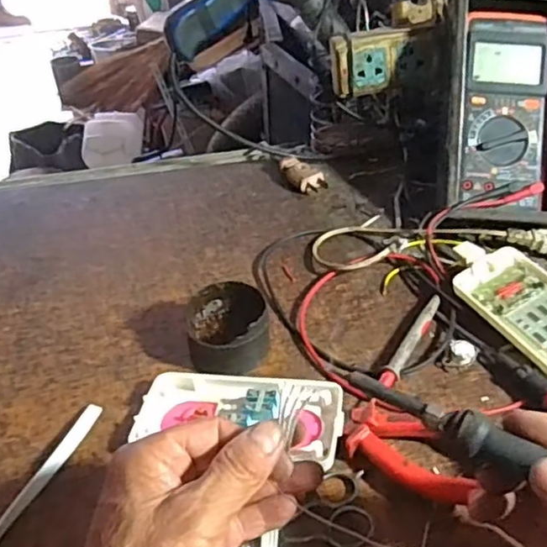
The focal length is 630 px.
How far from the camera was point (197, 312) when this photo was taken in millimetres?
462

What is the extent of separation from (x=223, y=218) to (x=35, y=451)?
276 mm

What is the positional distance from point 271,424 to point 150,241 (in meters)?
0.299

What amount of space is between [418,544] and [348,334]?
0.543 feet

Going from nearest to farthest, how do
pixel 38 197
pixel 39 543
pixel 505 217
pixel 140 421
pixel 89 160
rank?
pixel 39 543, pixel 140 421, pixel 505 217, pixel 38 197, pixel 89 160

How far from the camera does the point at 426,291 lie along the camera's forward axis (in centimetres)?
49.9

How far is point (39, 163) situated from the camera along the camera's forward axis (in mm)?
2092

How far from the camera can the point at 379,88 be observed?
598 mm

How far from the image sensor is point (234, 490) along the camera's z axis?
0.945 ft

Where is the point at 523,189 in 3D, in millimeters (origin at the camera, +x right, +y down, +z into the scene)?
(219, -74, 540)

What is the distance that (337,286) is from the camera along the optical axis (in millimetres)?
517

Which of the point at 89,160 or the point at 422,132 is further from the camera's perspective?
the point at 89,160

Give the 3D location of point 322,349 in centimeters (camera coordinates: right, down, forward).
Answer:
(3.6, 5.4, 45.7)

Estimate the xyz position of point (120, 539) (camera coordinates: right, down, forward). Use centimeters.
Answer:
(-6.3, 11.0, 26.9)

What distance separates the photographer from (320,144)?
0.688 metres

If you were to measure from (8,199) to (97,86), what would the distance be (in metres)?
1.728

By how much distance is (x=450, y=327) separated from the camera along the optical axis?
46.7 cm

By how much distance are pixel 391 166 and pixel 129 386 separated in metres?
0.356

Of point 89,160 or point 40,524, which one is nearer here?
point 40,524

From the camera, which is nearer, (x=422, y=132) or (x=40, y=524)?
(x=40, y=524)

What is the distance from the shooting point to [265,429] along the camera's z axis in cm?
31.4

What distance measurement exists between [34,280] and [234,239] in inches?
6.72

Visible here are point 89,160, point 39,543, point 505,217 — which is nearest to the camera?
point 39,543
